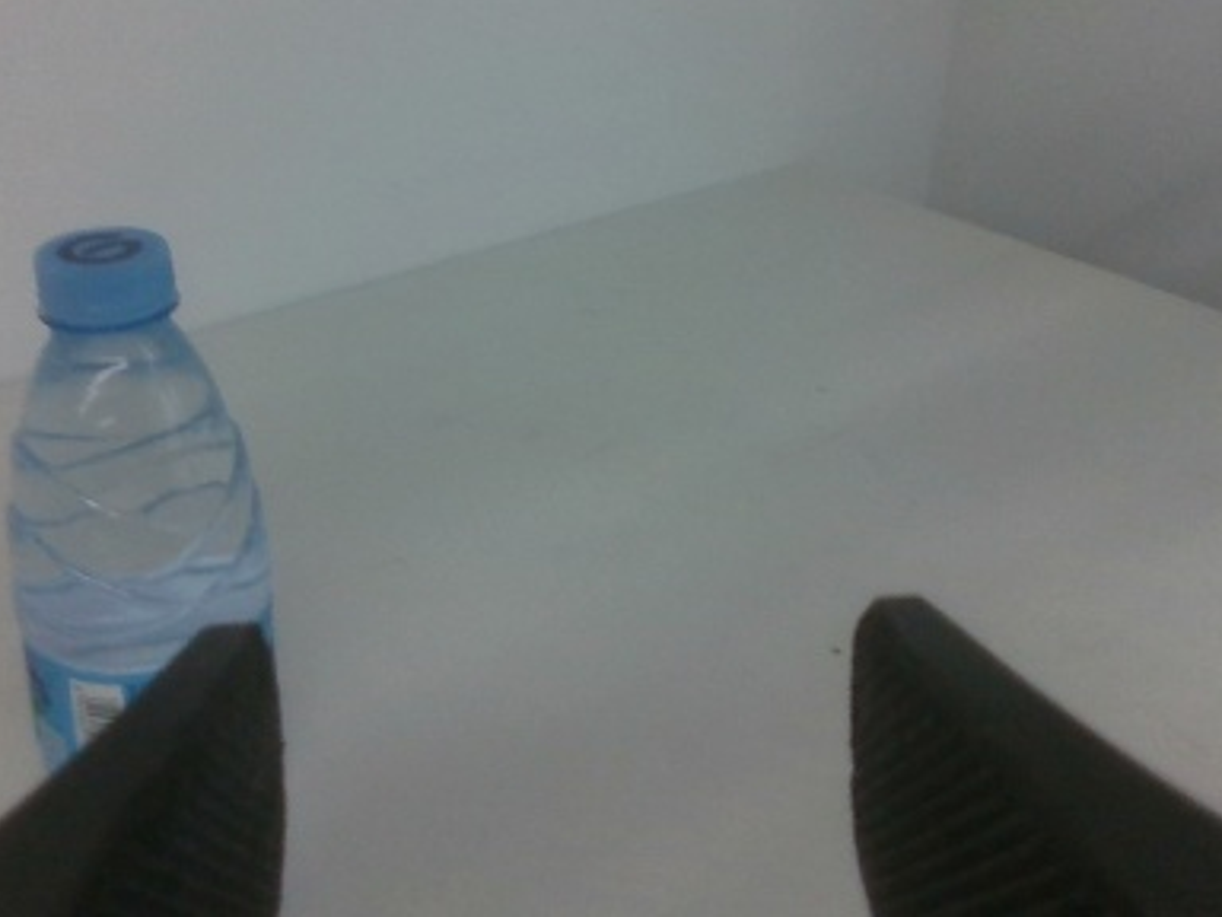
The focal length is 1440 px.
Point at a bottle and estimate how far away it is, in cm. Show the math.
Position in the image: (141, 568)
Edges: (10, 510), (249, 468)
Apparent span = sqrt((249 - 10)^2 + (510 - 468)^2) = 243 px
Actual span: about 5.9 cm
Depth = focal length * actual span / apparent span = 1440 * 5.9 / 243 = 35.0 cm
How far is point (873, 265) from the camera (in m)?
0.81
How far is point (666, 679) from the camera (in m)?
0.47
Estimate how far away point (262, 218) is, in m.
0.68
